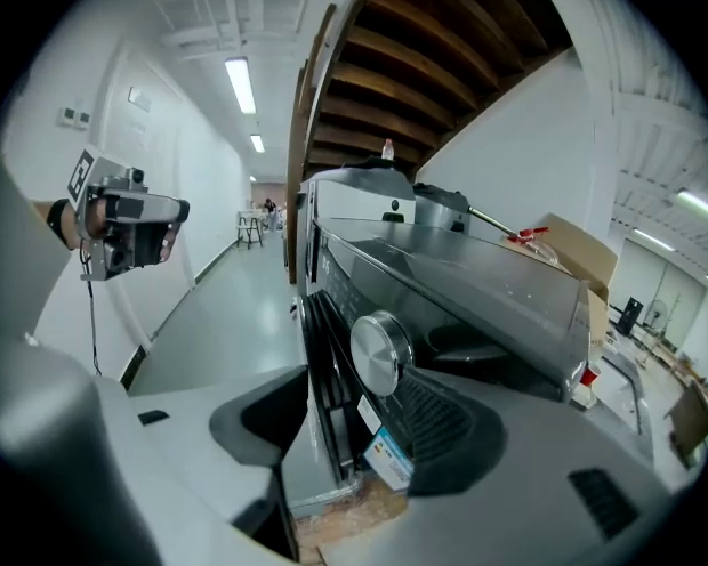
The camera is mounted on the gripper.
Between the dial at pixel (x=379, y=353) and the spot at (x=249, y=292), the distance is one thousand nine hundred nine millimetres.
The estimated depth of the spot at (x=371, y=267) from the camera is one hundred thirty-five millimetres.
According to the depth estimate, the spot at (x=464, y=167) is one thousand one hundred ninety-five millimetres from the camera.
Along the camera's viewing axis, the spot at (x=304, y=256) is one thousand twelve millimetres out.
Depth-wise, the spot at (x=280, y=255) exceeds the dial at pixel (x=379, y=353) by two thousand seven hundred twenty-seven millimetres.
